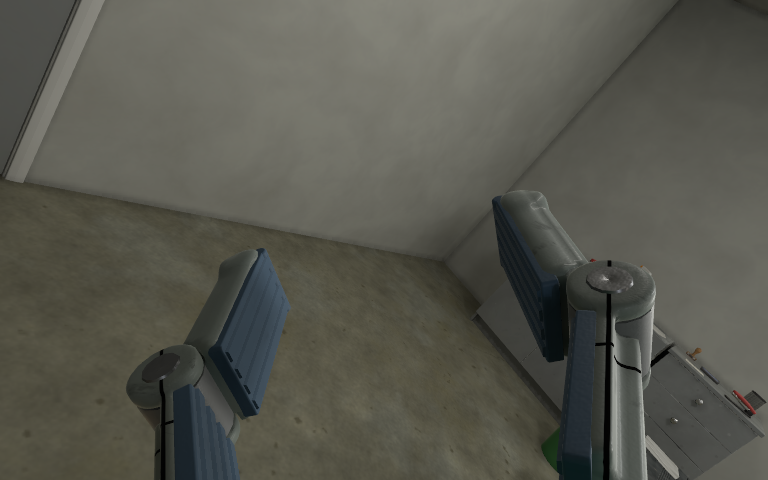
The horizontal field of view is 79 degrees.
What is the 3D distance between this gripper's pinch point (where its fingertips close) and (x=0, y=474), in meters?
1.211

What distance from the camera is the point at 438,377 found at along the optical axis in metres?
2.356

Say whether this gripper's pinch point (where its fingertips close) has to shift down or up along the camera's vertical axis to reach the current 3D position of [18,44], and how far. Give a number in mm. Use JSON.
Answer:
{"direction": "up", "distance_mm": 570}

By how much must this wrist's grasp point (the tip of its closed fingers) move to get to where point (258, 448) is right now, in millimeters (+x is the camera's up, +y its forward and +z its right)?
(-605, 1235, -370)

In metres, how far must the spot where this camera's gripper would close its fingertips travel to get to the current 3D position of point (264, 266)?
0.034

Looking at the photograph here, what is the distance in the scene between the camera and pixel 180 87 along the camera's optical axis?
166.3 centimetres

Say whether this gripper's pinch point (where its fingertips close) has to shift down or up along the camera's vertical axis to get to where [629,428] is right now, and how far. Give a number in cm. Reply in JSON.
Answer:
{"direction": "down", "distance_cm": 1.8}

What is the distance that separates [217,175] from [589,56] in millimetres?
2453

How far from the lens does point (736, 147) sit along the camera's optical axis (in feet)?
9.273

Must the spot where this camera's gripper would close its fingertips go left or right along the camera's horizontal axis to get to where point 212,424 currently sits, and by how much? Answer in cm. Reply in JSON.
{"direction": "left", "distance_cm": 3.4}

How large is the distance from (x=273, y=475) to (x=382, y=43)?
171.3 cm

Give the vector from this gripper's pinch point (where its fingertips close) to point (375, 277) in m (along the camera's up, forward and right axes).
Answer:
(-0.219, 2.682, -0.052)

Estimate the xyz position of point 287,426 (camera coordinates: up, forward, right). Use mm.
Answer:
(-603, 1493, -312)

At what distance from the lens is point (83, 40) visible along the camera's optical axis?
1.393 metres

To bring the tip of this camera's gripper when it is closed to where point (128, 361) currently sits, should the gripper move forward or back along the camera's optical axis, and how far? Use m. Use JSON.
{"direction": "forward", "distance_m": 1.184}

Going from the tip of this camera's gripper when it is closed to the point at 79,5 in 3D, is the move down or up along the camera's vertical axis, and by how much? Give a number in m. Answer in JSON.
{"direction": "up", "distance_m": 0.685}

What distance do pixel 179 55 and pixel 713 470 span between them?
3.462 m

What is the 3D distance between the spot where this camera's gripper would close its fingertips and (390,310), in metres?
2.499

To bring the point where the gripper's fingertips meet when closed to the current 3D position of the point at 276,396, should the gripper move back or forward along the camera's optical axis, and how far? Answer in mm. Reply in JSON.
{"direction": "forward", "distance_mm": 1436}

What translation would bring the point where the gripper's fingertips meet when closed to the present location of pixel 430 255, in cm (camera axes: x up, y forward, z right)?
(-11.5, 358.4, 37.3)
